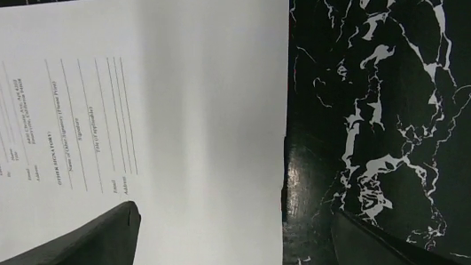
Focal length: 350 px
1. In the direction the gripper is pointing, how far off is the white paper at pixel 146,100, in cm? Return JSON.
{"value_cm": 13.0}
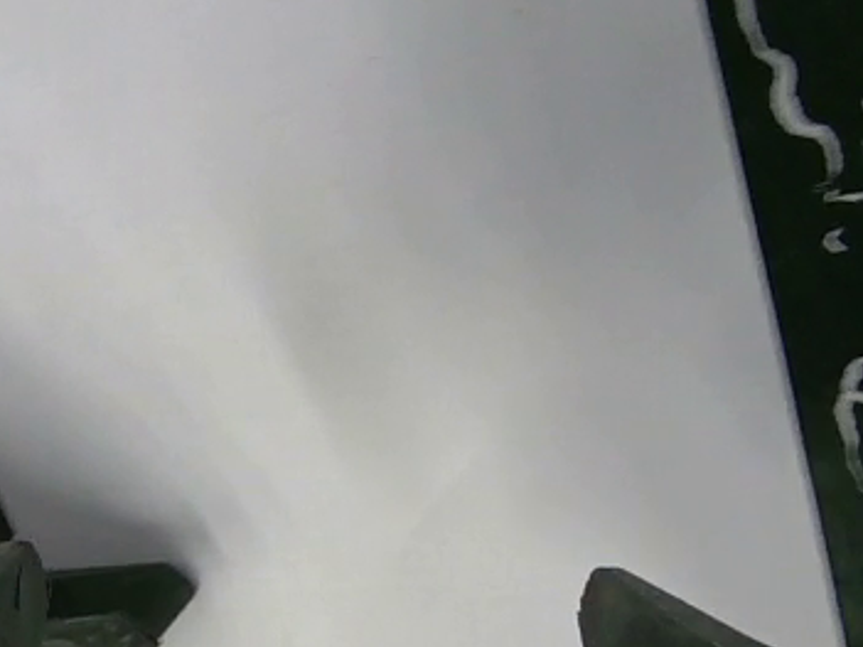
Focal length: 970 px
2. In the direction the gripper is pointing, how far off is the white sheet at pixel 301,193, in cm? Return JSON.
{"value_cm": 8.9}
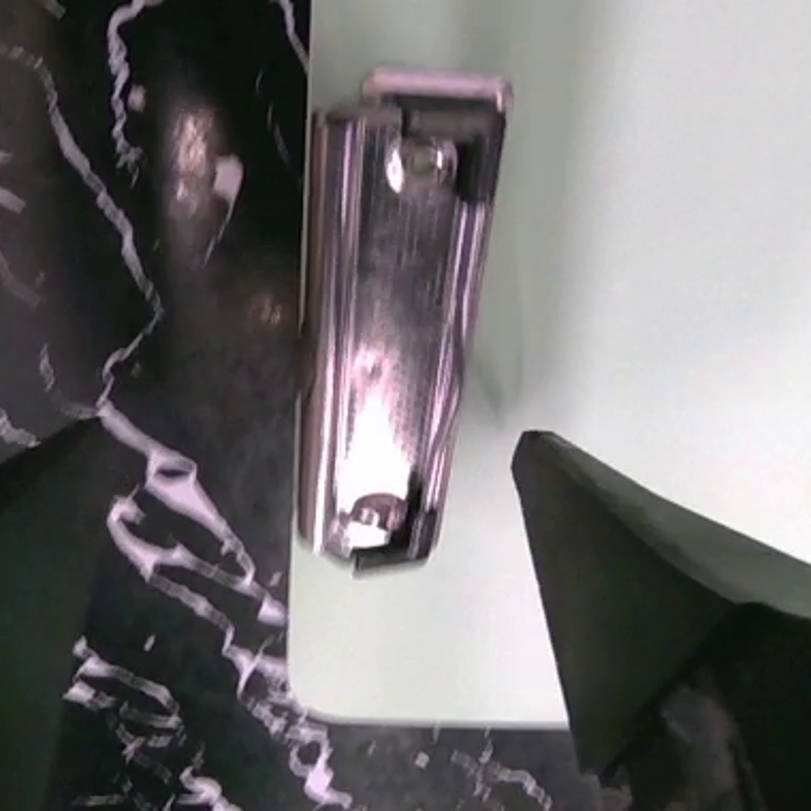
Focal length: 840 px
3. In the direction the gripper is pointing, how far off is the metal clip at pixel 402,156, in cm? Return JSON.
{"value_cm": 2.0}
